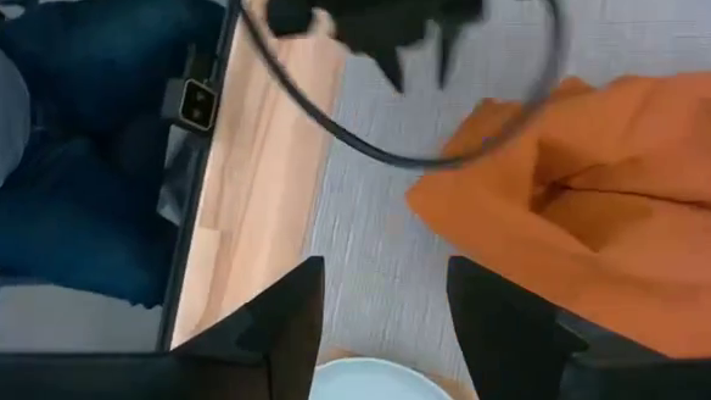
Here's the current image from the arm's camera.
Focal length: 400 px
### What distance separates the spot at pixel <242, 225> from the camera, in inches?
16 in

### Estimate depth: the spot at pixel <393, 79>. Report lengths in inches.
12 in

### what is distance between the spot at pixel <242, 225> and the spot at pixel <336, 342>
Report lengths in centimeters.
15 cm

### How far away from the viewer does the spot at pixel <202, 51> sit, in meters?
0.43 m

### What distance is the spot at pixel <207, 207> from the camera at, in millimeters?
425 mm

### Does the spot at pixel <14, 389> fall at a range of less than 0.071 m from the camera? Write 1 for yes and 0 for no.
1

